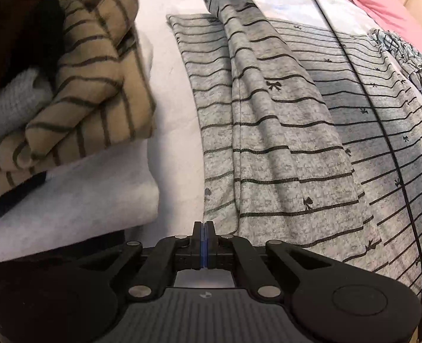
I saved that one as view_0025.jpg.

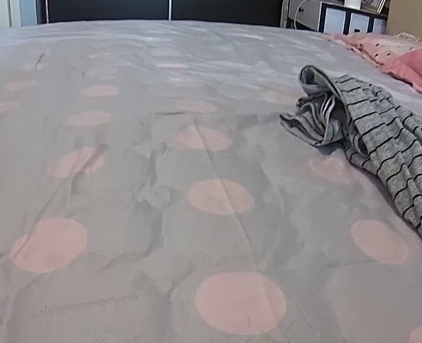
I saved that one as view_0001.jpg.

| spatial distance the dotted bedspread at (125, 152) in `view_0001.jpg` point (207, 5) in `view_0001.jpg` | 86.5 in. |
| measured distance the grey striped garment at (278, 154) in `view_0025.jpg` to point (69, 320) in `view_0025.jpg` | 8.3 in. |
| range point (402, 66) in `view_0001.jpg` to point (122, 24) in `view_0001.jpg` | 37.9 in. |
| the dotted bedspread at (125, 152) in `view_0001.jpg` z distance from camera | 20.6 in. |
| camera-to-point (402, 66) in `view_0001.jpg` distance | 45.4 in. |
